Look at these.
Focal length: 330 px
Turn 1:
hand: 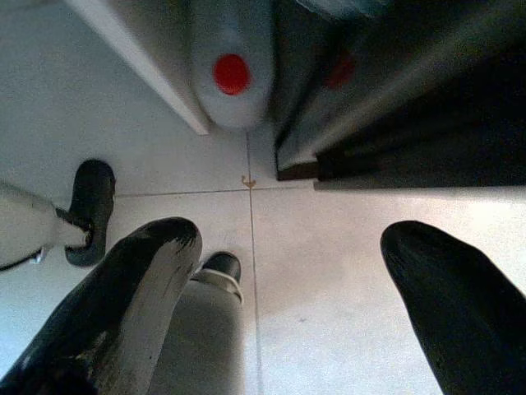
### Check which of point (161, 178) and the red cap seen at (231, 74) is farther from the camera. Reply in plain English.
Point (161, 178) is farther.

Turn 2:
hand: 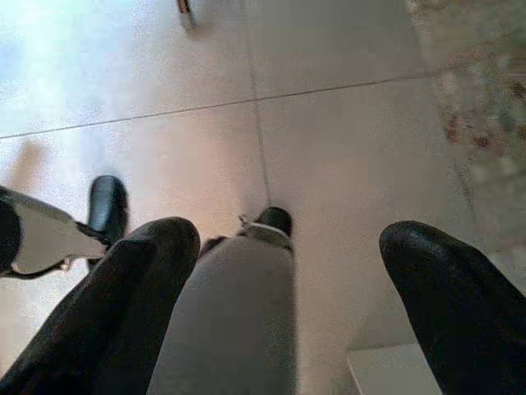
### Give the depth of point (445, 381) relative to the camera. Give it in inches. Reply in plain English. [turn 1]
3.0 in or so.

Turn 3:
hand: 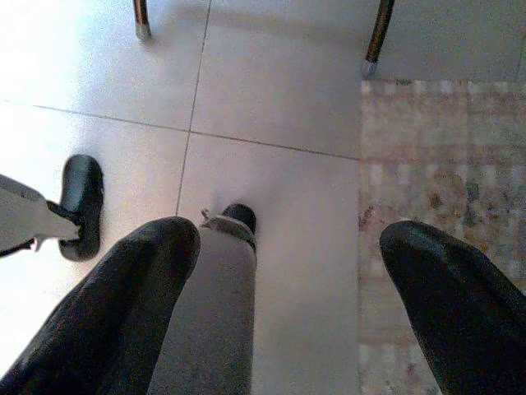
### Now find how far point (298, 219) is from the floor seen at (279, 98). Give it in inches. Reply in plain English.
About 8.7 in, straight-line.

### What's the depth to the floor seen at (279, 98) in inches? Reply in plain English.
It's roughly 23.6 in from the lens.

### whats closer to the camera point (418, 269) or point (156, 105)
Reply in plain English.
Point (418, 269) is closest.

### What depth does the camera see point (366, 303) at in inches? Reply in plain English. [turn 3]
It's about 24.5 in away.

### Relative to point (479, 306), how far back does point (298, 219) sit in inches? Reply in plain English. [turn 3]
21.8 in more distance.

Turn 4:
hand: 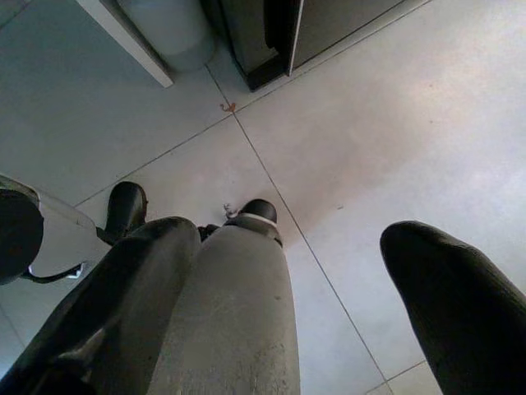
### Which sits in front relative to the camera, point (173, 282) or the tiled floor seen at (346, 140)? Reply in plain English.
Pretty sure it's point (173, 282).

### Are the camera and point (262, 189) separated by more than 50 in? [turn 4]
no

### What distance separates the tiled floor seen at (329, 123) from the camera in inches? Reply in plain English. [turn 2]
It's about 23.9 in away.

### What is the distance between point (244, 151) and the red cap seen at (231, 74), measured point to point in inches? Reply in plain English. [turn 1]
They're about 9.0 in apart.

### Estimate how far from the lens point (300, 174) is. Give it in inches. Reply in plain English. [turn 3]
The depth is 24.1 in.

